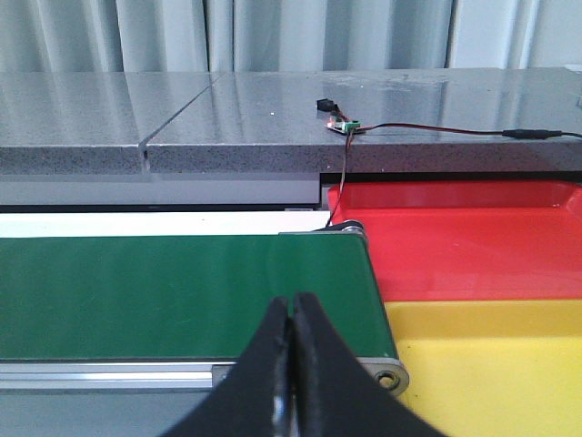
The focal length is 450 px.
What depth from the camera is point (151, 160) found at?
56.7 cm

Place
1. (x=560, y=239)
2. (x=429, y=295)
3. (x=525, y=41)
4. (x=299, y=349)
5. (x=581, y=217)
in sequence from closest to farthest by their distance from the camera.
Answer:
(x=299, y=349), (x=429, y=295), (x=560, y=239), (x=581, y=217), (x=525, y=41)

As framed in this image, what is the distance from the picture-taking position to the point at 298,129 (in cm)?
61.9

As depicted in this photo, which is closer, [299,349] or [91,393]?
[299,349]

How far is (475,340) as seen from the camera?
1.214 ft

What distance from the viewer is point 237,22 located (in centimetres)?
108.7

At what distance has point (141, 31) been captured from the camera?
1.13 metres

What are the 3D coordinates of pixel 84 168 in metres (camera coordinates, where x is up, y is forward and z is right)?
(0.049, 0.572, -0.259)

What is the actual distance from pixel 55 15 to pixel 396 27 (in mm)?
847

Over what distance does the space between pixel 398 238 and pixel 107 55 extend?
946mm

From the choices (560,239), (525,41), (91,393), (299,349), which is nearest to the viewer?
(299,349)

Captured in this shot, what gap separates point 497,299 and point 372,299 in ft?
0.42

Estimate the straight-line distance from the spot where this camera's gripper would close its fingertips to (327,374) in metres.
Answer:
0.04

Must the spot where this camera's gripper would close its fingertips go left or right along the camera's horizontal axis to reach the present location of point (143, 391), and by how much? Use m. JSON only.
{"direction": "left", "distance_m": 0.091}

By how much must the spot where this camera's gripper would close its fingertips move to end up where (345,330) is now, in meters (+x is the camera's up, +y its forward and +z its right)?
(-0.046, 0.168, 0.033)

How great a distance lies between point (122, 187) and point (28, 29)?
2.790 feet

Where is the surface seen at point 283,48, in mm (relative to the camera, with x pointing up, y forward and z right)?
(413, 1168, -13)

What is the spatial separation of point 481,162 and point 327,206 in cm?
20.0

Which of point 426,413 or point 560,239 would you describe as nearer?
point 426,413

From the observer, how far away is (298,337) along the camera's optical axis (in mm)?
93

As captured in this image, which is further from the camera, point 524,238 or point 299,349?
point 524,238

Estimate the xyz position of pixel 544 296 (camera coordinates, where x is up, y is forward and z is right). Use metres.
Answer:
(-0.073, 0.373, 0.211)

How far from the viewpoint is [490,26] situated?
3.566 ft

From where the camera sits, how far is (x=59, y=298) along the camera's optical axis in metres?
0.32

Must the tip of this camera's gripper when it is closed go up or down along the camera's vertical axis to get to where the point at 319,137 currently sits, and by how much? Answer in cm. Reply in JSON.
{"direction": "up", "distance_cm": 12.3}

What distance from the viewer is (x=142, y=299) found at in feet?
1.04

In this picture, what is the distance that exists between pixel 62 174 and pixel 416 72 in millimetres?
809
